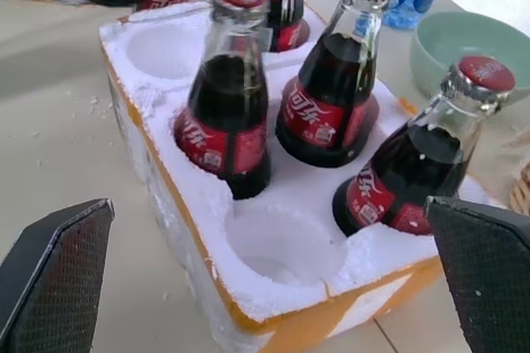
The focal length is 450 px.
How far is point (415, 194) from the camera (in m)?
0.23
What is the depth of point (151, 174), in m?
0.31
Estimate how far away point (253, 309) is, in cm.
21.0
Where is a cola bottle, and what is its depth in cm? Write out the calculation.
Position in the image: (421, 162)
Edges: (371, 223), (511, 74)
Size in pixels = √((511 - 371)² + (223 - 74)²) = 204 px
True size ≈ 9.7 cm
Distance from the camera = focal length × true size / size in pixels = 450 × 9.7 / 204 = 21.4 cm
